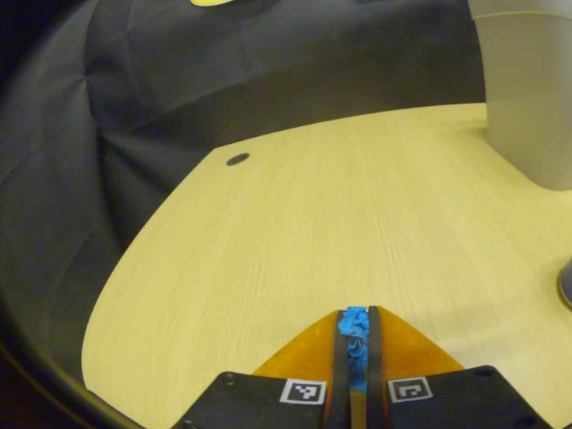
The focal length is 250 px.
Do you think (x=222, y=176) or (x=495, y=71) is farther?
(x=222, y=176)

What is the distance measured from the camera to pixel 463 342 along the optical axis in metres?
0.124

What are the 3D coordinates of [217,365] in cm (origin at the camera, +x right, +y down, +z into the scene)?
(-7.3, 15.1, 18.1)

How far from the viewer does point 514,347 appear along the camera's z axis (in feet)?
0.315

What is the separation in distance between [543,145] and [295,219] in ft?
1.093

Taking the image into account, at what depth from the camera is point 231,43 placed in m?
0.487

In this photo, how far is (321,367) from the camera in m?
0.078

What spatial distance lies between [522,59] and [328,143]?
39.0 centimetres

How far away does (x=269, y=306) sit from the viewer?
219 millimetres

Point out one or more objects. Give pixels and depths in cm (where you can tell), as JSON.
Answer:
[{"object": "wooden desk", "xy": [339, 213], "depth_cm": 29.3}, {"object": "crumpled blue paper", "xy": [356, 333], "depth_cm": 10.0}, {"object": "grey bin", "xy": [557, 89]}]

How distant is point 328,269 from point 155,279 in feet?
0.802

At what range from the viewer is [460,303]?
0.149m

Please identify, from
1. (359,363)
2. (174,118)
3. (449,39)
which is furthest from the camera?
(174,118)

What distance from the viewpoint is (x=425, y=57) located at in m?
0.412

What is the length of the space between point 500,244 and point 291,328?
21.4 cm

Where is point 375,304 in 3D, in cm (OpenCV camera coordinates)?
(6.9, 8.5, 18.3)

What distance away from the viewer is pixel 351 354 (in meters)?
0.088

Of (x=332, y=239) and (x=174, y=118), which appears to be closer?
(x=332, y=239)
